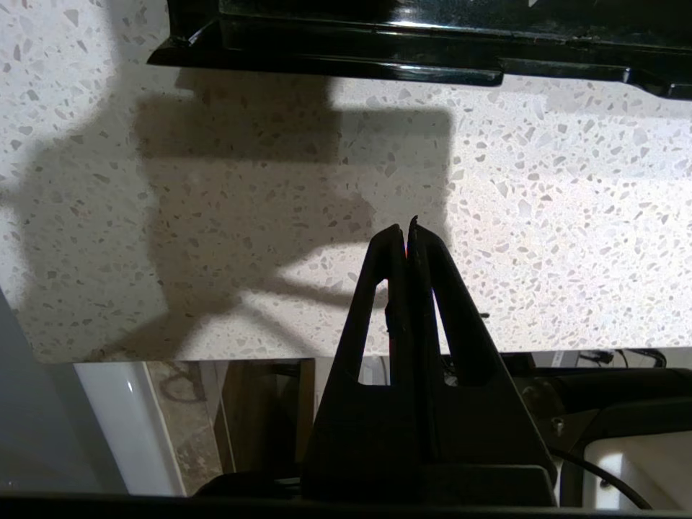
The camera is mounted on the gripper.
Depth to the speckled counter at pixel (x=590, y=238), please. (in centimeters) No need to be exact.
20
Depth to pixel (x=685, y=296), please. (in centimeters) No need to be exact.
22
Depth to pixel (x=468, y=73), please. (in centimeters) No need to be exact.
11
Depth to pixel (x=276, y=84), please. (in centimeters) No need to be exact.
16
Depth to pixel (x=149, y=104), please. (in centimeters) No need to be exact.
16
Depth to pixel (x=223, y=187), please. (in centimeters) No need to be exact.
18
